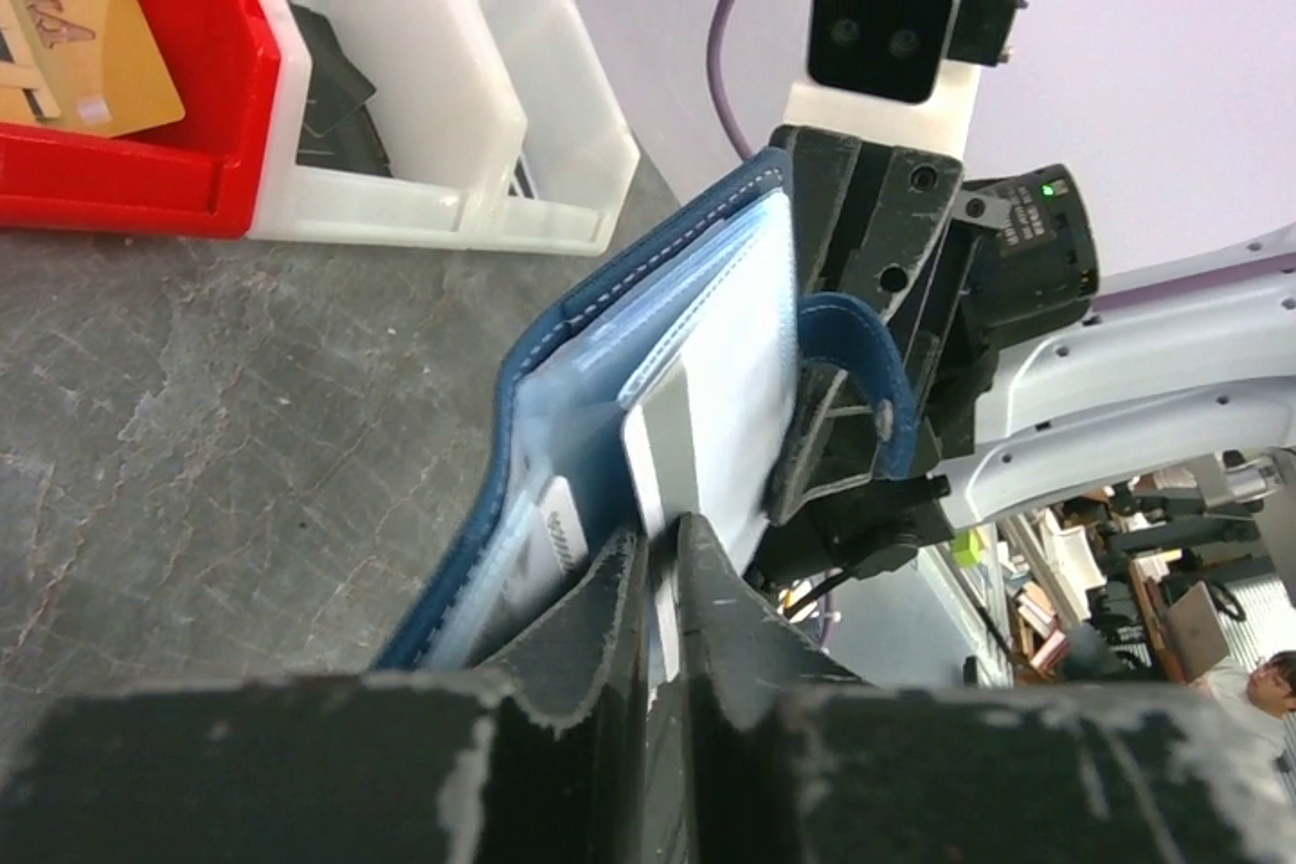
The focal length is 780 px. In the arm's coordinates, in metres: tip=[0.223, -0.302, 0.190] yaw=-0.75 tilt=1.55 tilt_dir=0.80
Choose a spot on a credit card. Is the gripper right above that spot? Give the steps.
Credit card: at (661, 452)
Where the gripper would land: (221, 726)
Error right in the picture ≈ -0.018 m (measured parallel to the ground, though from here the point appears right of the landing spot)
Error up in the picture ≈ 0.001 m
Picture right, in the arm's axes = (cos(yaw), sin(yaw)) = (cos(-0.75), sin(-0.75)) = (0.732, -0.682)
Picture up, in the arm's axes = (-sin(yaw), cos(yaw)) = (0.682, 0.732)
Move = error right * picture right + error up * picture up = -0.018 * (0.732, -0.682) + 0.001 * (0.682, 0.732) = (-0.012, 0.013) m
Target = tip + move = (0.223, -0.302) + (-0.012, 0.013) = (0.211, -0.289) m
Distance to move = sqrt((-0.012)^2 + 0.013^2) = 0.018 m
Lined up (within 0.02 m)? 0.018 < 0.02, so yes
